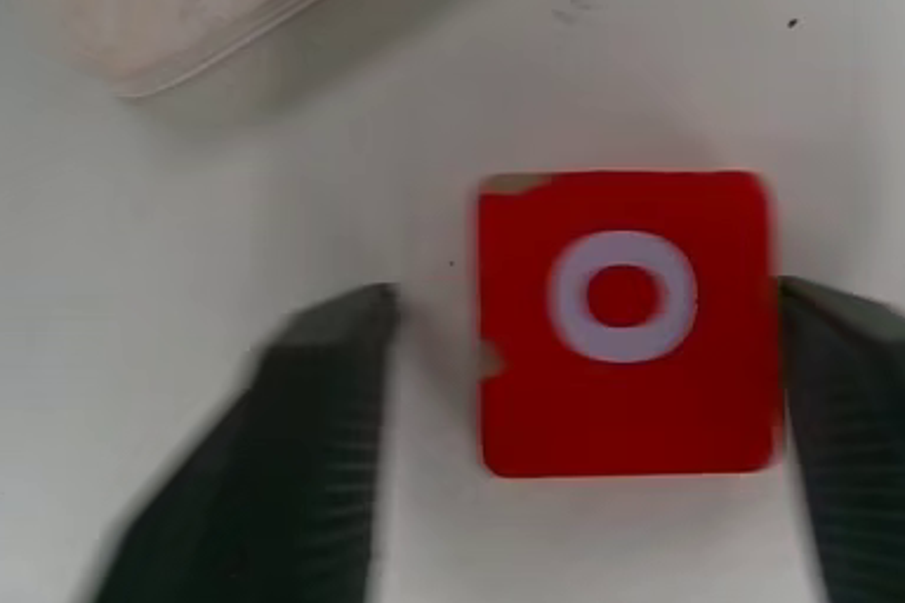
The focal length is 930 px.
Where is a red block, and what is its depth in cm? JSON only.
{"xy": [628, 290], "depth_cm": 10.1}
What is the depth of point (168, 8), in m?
0.106
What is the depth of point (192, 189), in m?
0.110
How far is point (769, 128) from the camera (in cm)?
11.4
